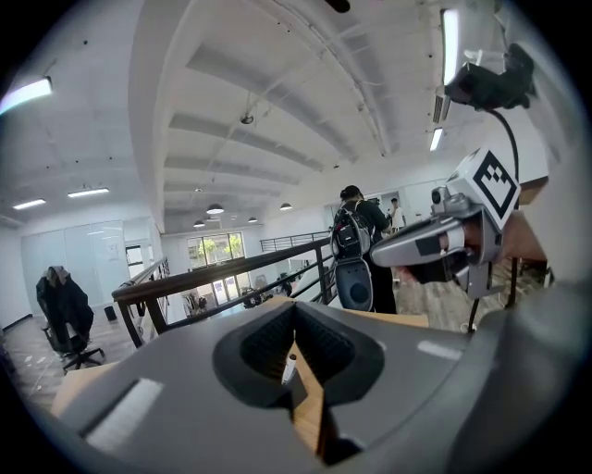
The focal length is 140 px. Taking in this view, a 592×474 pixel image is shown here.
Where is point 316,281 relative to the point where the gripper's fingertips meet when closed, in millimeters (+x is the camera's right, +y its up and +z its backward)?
(209, -434, -1390)

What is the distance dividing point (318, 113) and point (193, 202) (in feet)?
18.327

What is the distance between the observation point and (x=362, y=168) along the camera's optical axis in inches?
186.06

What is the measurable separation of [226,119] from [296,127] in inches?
63.28

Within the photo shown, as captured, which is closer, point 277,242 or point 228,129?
point 228,129

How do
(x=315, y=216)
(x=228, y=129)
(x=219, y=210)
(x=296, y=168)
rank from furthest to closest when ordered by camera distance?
1. (x=315, y=216)
2. (x=296, y=168)
3. (x=219, y=210)
4. (x=228, y=129)

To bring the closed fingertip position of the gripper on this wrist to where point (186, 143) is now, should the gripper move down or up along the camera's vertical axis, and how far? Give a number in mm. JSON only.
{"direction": "up", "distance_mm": 2277}

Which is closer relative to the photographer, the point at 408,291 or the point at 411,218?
the point at 408,291

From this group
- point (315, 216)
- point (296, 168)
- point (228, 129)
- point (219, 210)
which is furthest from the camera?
point (315, 216)

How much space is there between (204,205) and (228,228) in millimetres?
1482

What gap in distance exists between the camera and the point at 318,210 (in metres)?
5.858

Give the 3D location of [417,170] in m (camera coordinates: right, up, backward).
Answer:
(4.111, 2.297, -3.630)

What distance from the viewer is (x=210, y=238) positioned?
588.1 cm

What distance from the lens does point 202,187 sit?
14.387ft

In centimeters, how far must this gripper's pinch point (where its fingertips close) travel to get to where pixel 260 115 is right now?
337.9

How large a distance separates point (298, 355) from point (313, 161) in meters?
5.537

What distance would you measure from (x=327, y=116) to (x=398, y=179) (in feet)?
10.993

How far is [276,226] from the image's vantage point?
6.565 meters

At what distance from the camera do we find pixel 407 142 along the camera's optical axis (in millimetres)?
3301

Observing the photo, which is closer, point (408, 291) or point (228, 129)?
point (408, 291)

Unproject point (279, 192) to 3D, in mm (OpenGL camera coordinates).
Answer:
(-848, 2247, -6620)

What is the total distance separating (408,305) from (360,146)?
4.620 m

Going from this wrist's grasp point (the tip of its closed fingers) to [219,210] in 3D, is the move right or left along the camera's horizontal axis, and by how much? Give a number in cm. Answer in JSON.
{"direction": "left", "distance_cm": 220.1}

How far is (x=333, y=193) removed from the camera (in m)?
5.461

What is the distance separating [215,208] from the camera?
353.3 centimetres

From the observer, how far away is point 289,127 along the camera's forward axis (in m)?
2.828

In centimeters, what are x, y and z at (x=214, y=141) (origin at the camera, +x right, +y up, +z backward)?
(-198.7, 232.1, -266.8)
